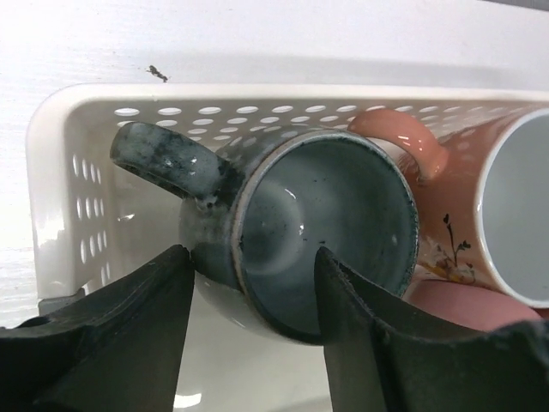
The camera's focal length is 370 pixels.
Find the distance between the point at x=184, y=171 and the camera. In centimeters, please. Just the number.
11.4
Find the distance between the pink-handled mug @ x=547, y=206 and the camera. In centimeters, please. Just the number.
16.9
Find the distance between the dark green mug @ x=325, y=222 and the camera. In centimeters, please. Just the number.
16.9
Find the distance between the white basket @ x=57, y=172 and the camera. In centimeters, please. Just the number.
10.8
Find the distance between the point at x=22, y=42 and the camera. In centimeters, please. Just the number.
17.7
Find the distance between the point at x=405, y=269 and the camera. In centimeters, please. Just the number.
14.7
